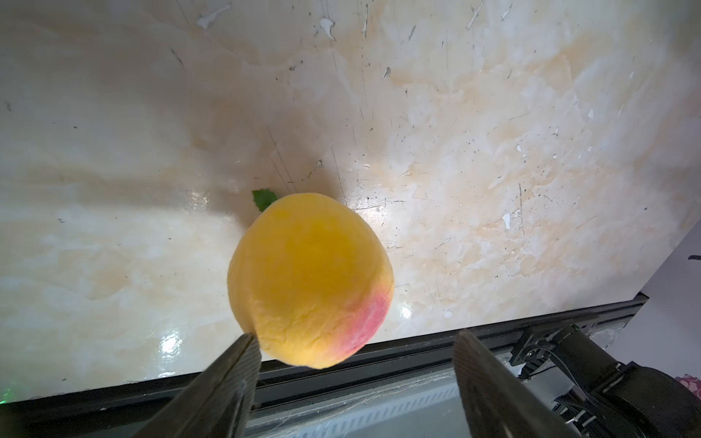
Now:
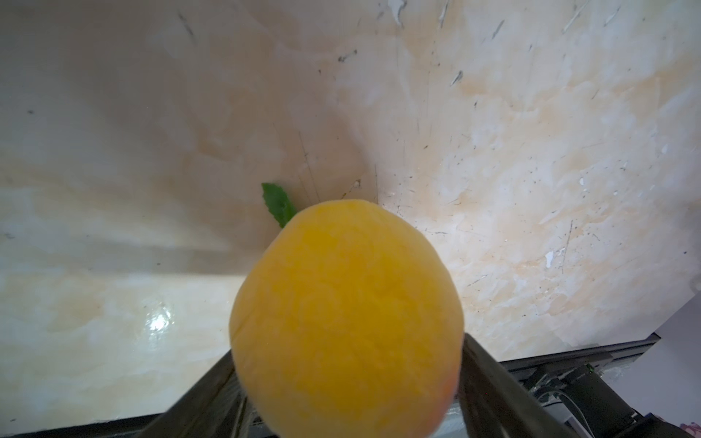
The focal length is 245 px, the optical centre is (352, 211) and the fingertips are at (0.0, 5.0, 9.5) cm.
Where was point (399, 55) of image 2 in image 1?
[336, 60]
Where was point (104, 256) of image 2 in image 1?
[129, 234]
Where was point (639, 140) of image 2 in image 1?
[563, 108]
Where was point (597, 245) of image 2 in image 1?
[551, 205]
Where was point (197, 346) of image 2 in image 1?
[206, 310]
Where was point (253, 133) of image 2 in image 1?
[232, 129]
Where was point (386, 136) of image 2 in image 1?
[336, 123]
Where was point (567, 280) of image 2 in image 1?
[531, 241]
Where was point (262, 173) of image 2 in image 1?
[242, 159]
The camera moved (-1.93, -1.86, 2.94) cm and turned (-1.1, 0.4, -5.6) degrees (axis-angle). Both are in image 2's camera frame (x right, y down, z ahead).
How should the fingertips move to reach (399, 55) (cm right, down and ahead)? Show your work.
Same point in image 1: (336, 60)
Lens distortion: small
Without the rotation = (336, 60) rotated by (1.1, -0.4, 5.6) degrees = (349, 52)
Disparity in x = 349 − 399 = -50 px
Pixels from centre = 349 − 352 = -3 px
Depth = (focal length × move right − pixels from centre × move ahead) ÷ disparity = (245 × (-1.93) − (-3) × 2.94) ÷ (-50) = (-472.85 − (-8.82)) ÷ (-50) = -464.03 ÷ (-50) = 9.3 cm
Right of the camera ≈ 1.8 cm
Down from the camera ≈ -5.5 cm
Offset = (right, down, depth) − fingertips = (1.8, -5.5, 9.3) − (0.0, 5.0, 9.5) = (1.8, -10.5, -0.2) cm
Would closing now pinch that exact spot? no
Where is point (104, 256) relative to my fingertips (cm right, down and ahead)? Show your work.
Same point in image 1: (129, 234)
Lens distortion: small
Without the rotation = (129, 234) rotated by (1.1, -0.4, 5.6) degrees = (125, 207)
Disparity in y = 207 − 256 = -49 px
Pixels from centre = 207 − 211 = -4 px
Depth = (focal length × move down − pixels from centre × move ahead) ÷ disparity = (245 × (-1.86) − (-4) × 2.94) ÷ (-49) = (-455.7 − (-11.76)) ÷ (-49) = -443.94 ÷ (-49) = 9.1 cm
Right of the camera = (x − centre x) × depth ÷ focal length = (104 − 352) × 9.1 ÷ 245 = -9.2 cm
Down from the camera = (y − centre y) × depth ÷ focal length = (256 − 211) × 9.1 ÷ 245 = 1.7 cm
Offset = (right, down, depth) − fingertips = (-9.2, 1.7, 9.1) − (0.0, 5.0, 9.5) = (-9.2, -3.3, -0.4) cm
Would closing now pinch that exact spot? no
